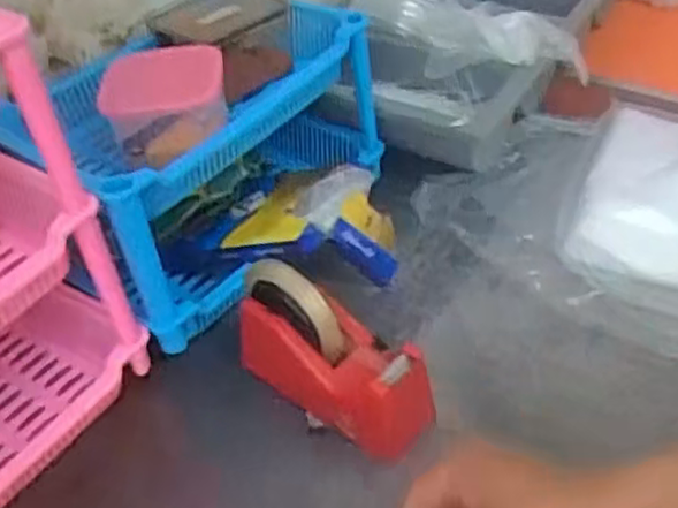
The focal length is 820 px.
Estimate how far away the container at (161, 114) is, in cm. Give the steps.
Opposite edges: (96, 107), (227, 108)
Actual size ≈ 10.5 cm
Size in the image = sqrt((227 - 96)^2 + (108 - 107)^2) = 131 px
Depth = focal length * actual size / size in the image = 820 * 10.5 / 131 = 65.7 cm
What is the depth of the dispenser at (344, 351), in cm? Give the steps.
Opposite edges: (240, 304), (429, 426)
Actual size ≈ 17.0 cm
Size in the image = sqrt((429 - 240)^2 + (426 - 304)^2) = 225 px
Depth = focal length * actual size / size in the image = 820 * 17.0 / 225 = 62.0 cm
